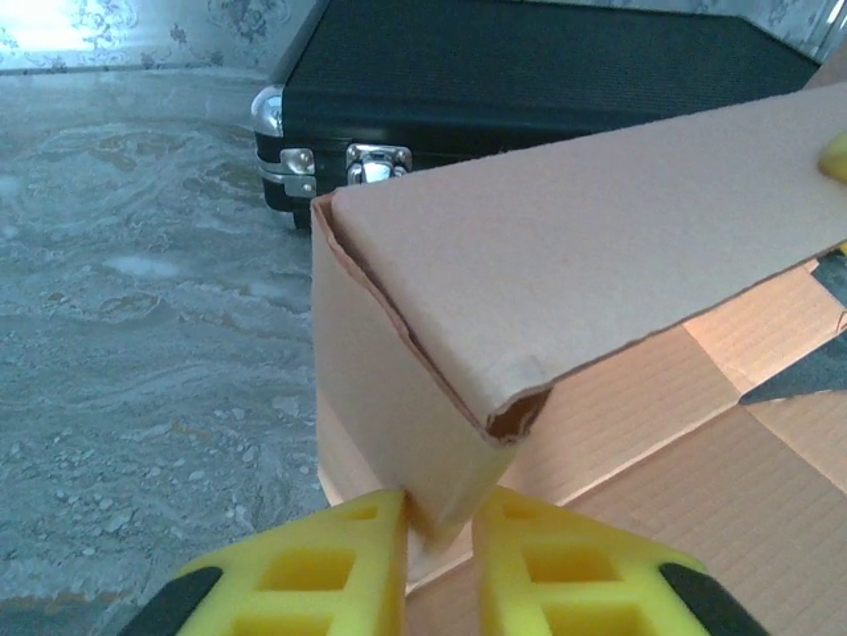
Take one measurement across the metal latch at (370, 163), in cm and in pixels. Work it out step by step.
Actual size ≈ 2.6 cm
Edges: (347, 163), (410, 163)
Size in the image = 410 - 347 = 63 px
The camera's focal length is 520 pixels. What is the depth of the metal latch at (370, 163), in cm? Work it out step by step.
Depth = focal length × actual size / size in the image = 520 × 2.6 / 63 = 21.5 cm
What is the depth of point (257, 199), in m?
0.27
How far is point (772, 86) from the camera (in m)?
0.26
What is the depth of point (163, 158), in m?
0.29
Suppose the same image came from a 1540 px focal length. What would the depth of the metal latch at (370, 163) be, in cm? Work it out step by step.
Depth = focal length × actual size / size in the image = 1540 × 2.6 / 63 = 63.6 cm
